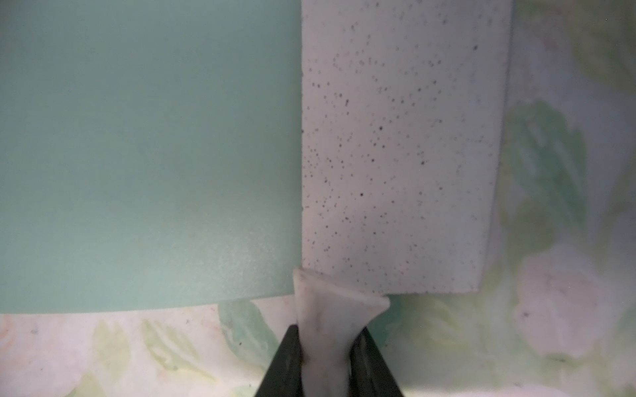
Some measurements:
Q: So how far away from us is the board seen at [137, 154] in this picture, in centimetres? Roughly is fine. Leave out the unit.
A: 9
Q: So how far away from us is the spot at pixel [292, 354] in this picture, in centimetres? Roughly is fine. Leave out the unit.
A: 8
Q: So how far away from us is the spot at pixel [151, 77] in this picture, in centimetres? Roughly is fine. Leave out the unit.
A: 8
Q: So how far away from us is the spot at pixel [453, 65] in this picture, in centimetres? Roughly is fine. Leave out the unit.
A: 8
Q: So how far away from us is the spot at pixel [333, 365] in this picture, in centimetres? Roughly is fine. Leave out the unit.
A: 8
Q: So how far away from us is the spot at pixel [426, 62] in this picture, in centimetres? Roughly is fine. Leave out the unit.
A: 8
